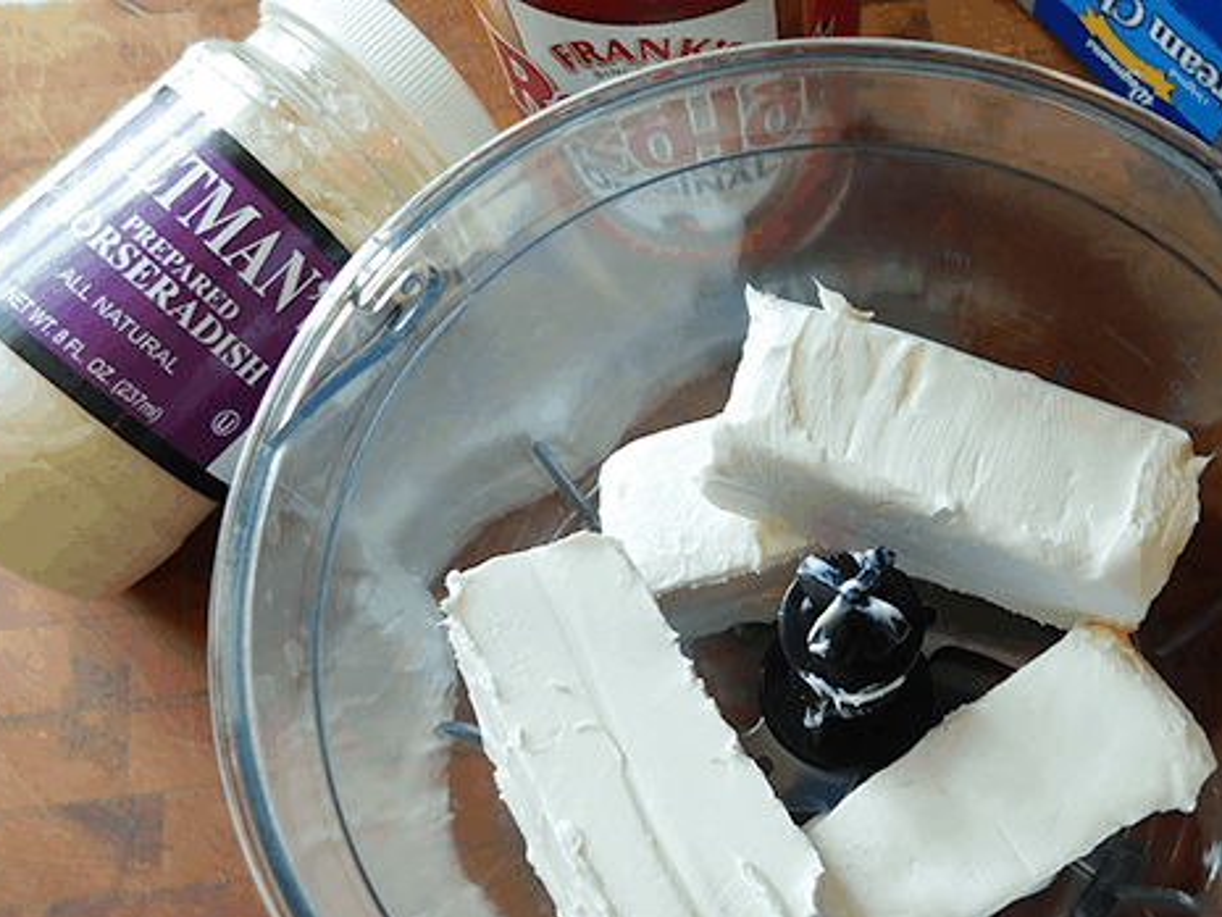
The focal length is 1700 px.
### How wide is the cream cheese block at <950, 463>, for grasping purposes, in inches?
1.8 in.

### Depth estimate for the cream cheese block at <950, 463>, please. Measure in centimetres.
35.0 cm.

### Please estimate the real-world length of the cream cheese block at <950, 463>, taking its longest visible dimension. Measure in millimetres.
98 mm.

